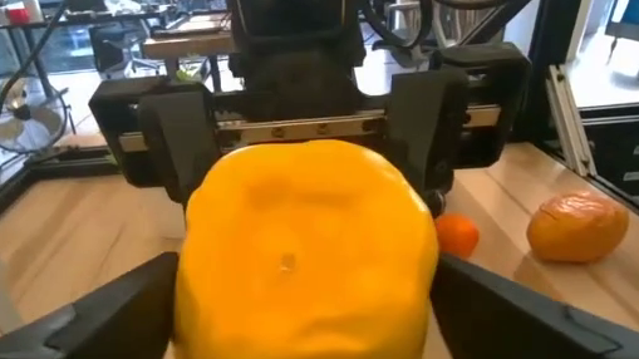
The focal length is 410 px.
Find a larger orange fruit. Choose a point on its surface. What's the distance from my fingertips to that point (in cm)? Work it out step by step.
Where the fingertips would meet: at (311, 271), depth ≈ 11.0 cm
Larger orange fruit: at (579, 221), depth ≈ 33.2 cm
Forward = object depth - fingertip depth = 33.2 - 11.0 = 22.2 cm
Right of the fingertips ≈ 24.2 cm
Down from the fingertips ≈ -0.1 cm
Straight-line distance = sqrt(forward^2 + right^2 + down^2) = sqrt(22.2^2 + 24.2^2 + (-0.1)^2) = 32.8 cm
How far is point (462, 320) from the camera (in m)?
0.090
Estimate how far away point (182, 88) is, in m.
0.169
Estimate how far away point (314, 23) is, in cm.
17.2
